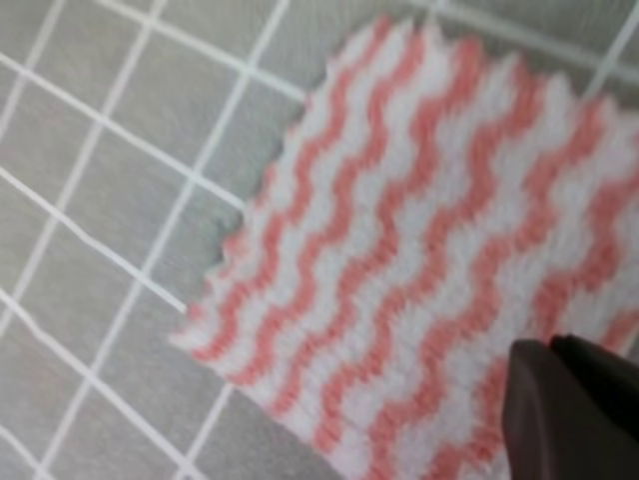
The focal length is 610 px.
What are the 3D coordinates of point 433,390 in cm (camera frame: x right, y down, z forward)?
(3.1, 3.3, 15.0)

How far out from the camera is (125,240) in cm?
19.1

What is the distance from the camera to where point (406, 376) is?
153 millimetres

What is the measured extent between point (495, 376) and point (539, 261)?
29 mm

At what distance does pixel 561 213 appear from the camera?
5.56 inches

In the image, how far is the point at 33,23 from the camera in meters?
0.22

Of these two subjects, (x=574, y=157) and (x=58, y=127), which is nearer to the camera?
(x=574, y=157)

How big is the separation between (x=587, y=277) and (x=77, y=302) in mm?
149

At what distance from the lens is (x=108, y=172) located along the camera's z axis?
197 mm

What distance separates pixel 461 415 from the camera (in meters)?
0.15

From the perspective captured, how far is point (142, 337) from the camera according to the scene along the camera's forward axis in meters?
0.18

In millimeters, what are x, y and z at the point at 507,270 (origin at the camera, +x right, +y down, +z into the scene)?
(47, 3, 145)

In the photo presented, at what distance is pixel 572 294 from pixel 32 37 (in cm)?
19.8

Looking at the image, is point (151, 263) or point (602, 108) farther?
point (151, 263)

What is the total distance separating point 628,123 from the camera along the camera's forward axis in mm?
137

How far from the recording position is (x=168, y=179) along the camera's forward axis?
187mm

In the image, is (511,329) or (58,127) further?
(58,127)

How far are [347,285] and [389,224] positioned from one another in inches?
0.77

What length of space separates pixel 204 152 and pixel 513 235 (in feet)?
0.30

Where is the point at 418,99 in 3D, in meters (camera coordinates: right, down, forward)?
(0.029, -0.041, 0.158)

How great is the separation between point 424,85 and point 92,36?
4.66 inches
